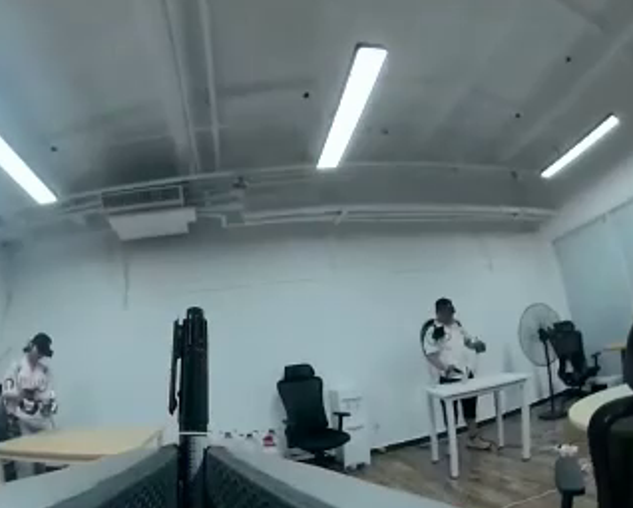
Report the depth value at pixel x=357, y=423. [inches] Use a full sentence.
From the viewpoint of this photo, pixel x=357, y=423 is 117.8 inches away.
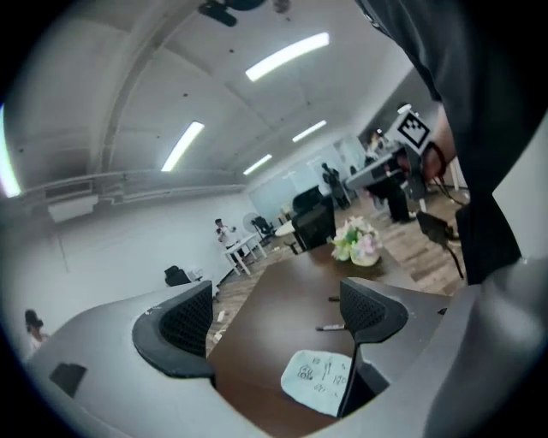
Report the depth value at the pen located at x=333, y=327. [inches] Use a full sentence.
From the viewpoint of this photo, the pen located at x=333, y=327 is 12.2 inches away.
